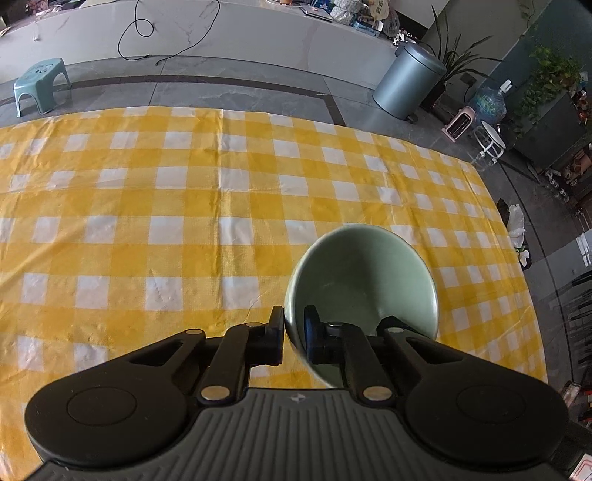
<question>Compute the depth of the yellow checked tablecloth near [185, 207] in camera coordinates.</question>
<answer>~222 mm.</answer>
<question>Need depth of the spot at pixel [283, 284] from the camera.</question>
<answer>~222 mm.</answer>
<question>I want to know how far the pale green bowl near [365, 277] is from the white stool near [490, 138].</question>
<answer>~1924 mm.</answer>
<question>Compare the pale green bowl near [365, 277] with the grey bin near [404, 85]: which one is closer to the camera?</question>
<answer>The pale green bowl.</answer>
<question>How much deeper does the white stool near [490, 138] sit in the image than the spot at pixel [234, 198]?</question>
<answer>~1175 mm.</answer>
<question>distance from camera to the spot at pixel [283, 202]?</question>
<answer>~259 mm.</answer>
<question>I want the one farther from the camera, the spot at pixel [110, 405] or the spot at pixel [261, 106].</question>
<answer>The spot at pixel [261, 106].</answer>
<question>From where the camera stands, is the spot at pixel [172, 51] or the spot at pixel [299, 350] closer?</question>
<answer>The spot at pixel [299, 350].</answer>
